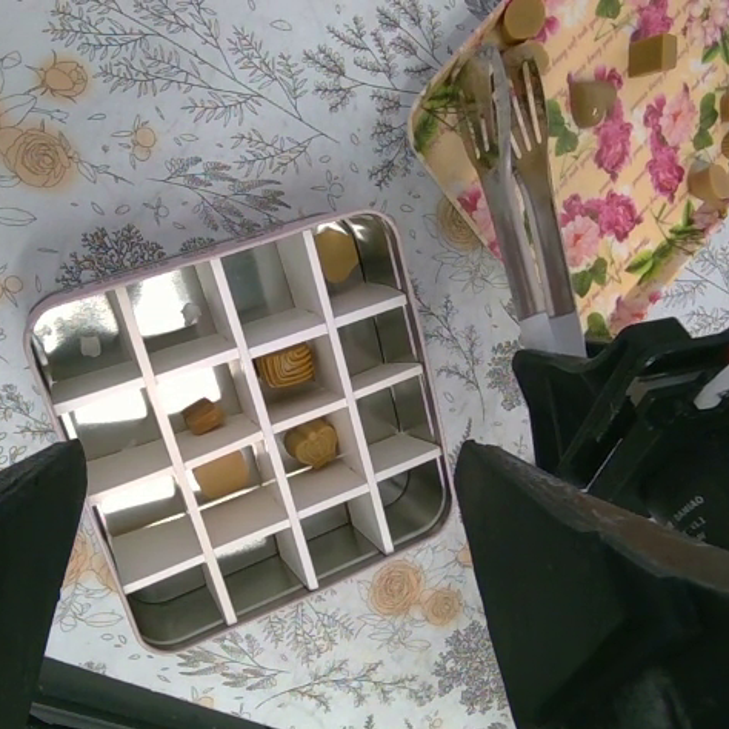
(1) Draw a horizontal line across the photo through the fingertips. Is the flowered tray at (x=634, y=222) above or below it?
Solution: above
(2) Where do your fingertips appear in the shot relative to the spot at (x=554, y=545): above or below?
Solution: above
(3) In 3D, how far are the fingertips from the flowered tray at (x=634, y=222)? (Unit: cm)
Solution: 38.8cm
